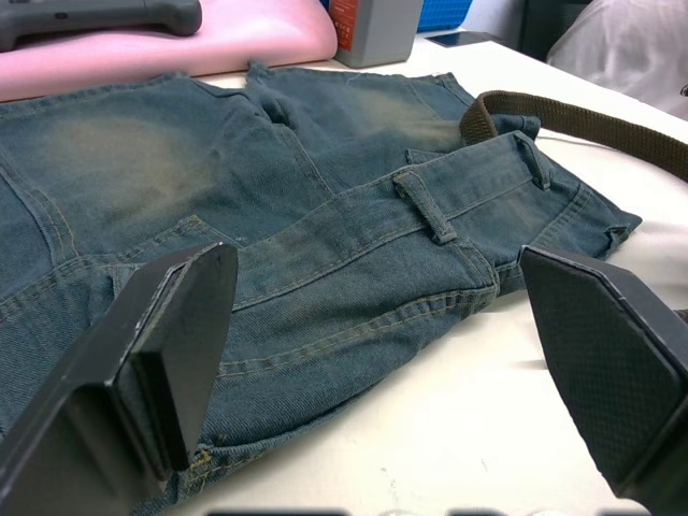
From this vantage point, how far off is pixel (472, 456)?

In camera coordinates, pixel (472, 456) has a depth of 19.2 cm.

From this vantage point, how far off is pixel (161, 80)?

In camera coordinates, pixel (161, 80) has a depth of 42.4 cm.

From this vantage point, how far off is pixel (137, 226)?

In camera coordinates, pixel (137, 226) has a depth of 27.8 cm.

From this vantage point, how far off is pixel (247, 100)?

In camera coordinates, pixel (247, 100) has a depth of 39.9 cm.

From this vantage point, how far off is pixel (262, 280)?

In camera coordinates, pixel (262, 280) has a depth of 24.9 cm.

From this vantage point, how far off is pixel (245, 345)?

In camera coordinates, pixel (245, 345) has a depth of 21.3 cm.

